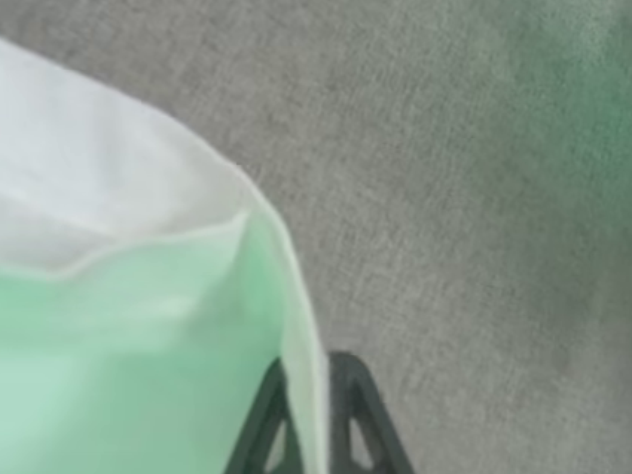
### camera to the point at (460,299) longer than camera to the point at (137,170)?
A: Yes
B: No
A

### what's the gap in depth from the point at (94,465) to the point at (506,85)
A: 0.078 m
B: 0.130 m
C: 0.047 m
A

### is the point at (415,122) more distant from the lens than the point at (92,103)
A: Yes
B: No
A

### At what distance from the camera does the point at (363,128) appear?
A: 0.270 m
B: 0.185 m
B

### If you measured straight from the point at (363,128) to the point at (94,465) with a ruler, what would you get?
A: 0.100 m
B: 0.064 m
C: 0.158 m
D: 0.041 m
A

